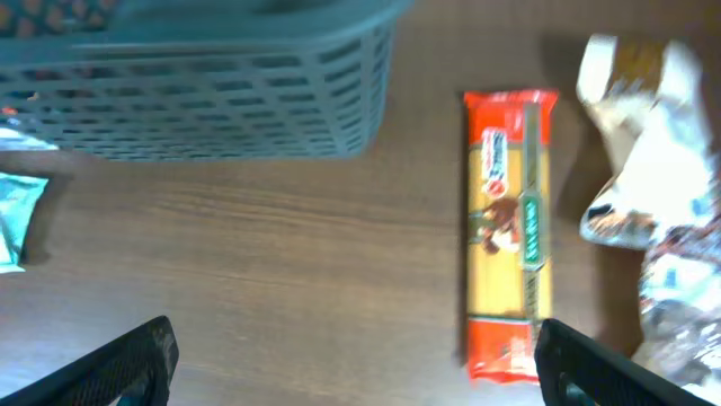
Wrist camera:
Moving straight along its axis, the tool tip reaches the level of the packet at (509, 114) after 33 cm.
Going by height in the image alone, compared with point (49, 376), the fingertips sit higher.
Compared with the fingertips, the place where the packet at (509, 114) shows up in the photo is higher.
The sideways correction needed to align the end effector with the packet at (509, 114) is 17 cm to the right.
